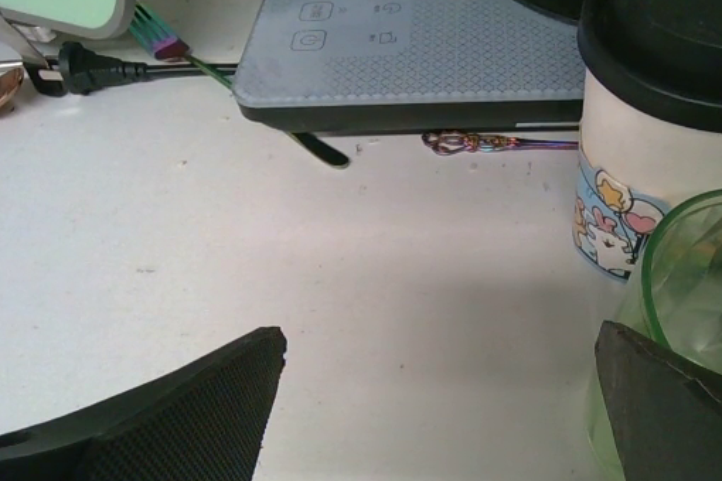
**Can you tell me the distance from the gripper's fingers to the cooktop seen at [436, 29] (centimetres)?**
Roughly 19.6 centimetres

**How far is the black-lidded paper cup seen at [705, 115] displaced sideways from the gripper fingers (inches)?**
Right by 3.2 inches

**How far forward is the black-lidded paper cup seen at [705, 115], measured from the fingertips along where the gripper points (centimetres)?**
Roughly 5.3 centimetres

